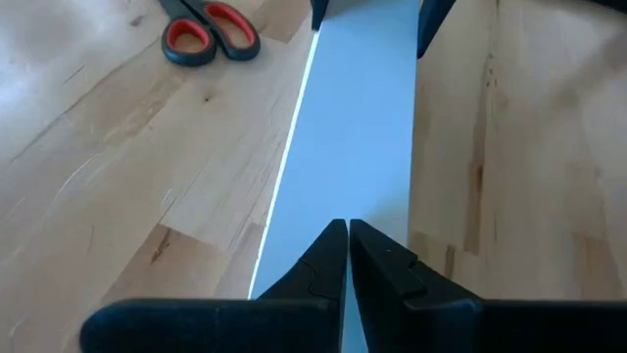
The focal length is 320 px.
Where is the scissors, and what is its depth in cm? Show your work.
Pixel: (192, 14)
Edge pixels: (163, 33), (258, 33)
Size in the image = 258 - 163 = 95 px
Physical size: about 7.1 cm
Depth = focal length * physical size / size in the image = 320 * 7.1 / 95 = 23.9 cm
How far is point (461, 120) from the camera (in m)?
0.252
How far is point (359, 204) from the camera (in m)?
0.121
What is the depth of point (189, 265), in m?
0.158
